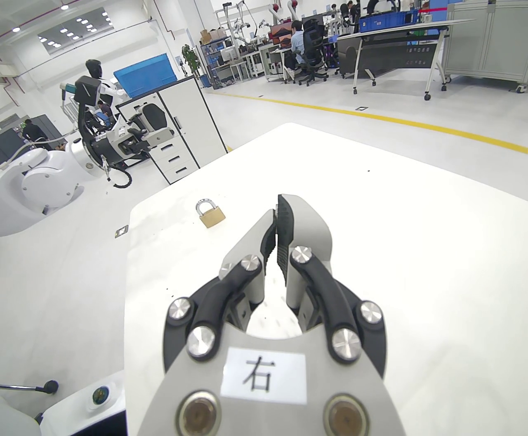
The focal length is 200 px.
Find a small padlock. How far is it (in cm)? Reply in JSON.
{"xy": [211, 217], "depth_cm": 41.2}
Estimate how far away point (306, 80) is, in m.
4.00
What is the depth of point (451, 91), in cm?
193.8
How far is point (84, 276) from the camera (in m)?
1.57
